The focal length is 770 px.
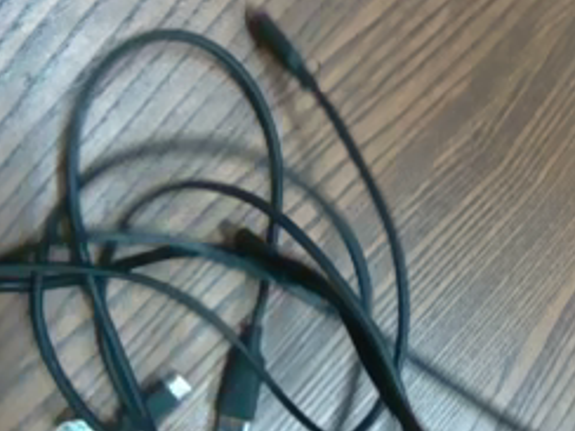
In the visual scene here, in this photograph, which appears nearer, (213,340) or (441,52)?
(213,340)

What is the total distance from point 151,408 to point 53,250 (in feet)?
0.225

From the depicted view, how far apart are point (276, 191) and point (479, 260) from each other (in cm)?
10.2

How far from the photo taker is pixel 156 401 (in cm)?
29.6

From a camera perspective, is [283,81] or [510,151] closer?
[283,81]

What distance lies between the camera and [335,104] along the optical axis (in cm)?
31.7

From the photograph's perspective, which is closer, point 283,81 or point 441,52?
point 283,81

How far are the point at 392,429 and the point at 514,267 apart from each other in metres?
0.095

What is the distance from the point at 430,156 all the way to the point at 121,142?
0.128 m

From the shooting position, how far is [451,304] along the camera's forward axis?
340mm

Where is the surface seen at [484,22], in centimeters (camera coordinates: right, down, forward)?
(8.7, -8.5, 33.8)

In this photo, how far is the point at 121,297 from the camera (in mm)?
293

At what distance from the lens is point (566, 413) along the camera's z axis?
365mm

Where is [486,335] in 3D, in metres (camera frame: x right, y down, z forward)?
(0.093, 0.056, 0.347)

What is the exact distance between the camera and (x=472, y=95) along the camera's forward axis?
33.8 centimetres

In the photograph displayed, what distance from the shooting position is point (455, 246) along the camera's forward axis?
1.112 ft

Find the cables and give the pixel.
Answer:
(208, 314)

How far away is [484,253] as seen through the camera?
344 mm
